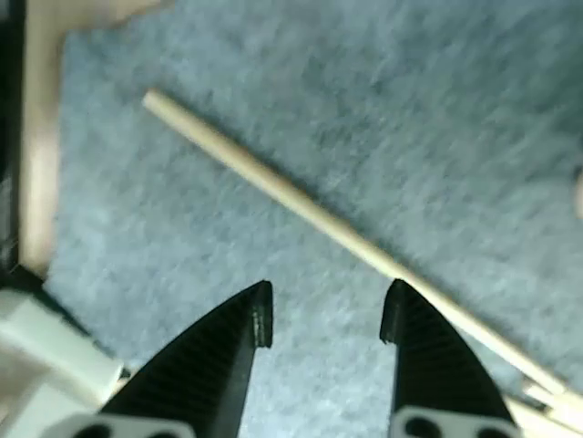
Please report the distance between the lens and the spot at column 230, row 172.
13.4cm.
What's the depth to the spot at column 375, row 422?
20.6cm.
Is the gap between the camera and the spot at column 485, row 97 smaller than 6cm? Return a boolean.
False
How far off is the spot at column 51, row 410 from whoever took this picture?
15.5cm.
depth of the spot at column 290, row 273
15.6cm.
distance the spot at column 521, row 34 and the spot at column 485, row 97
1.9cm.
